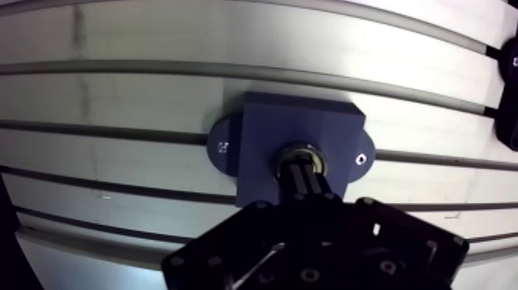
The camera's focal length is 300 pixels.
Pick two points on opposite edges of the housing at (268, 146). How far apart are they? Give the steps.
True size ~ 11.3 cm
Opposite edges: (207, 153), (369, 137)
Size in the image = sqrt((369 - 207)**2 + (153 - 137)**2) = 163 px
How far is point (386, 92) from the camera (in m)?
0.193
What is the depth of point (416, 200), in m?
0.230
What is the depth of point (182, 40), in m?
0.175
